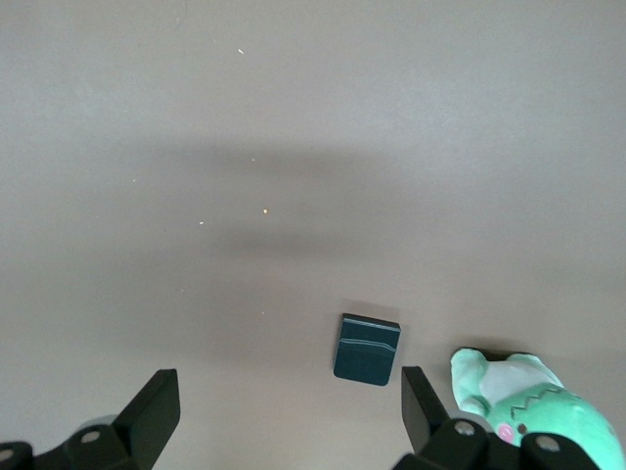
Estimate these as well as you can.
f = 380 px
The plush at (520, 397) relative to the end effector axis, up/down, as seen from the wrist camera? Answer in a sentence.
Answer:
That's 105 mm down, gripper frame.
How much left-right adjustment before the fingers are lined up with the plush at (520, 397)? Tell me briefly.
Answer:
Estimate: 198 mm right.
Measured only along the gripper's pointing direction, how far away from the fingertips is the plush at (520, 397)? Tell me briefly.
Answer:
Close to 162 mm.
